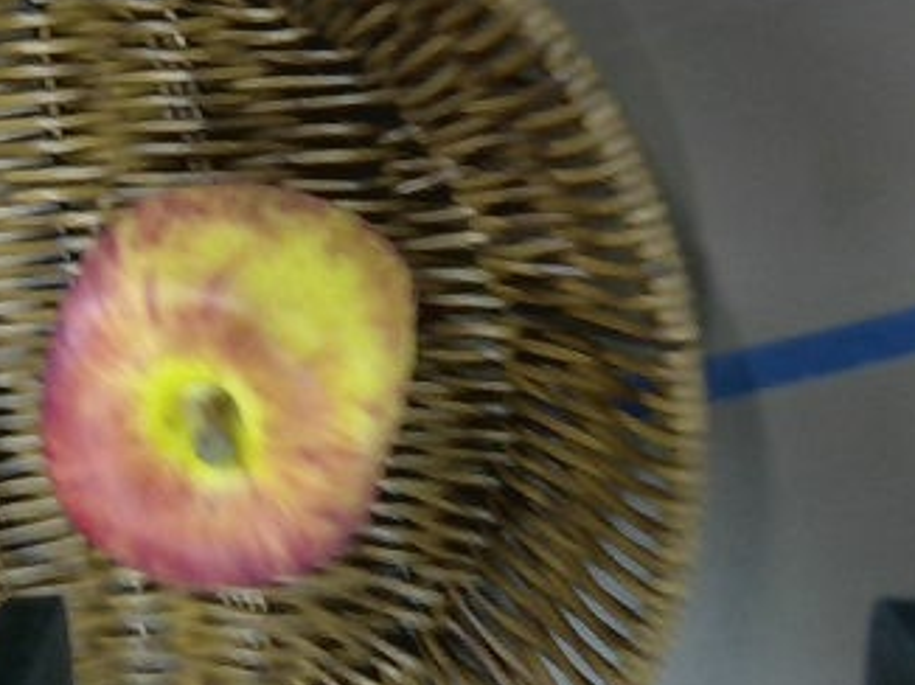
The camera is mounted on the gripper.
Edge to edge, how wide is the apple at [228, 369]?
60 mm
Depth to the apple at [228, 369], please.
213 mm
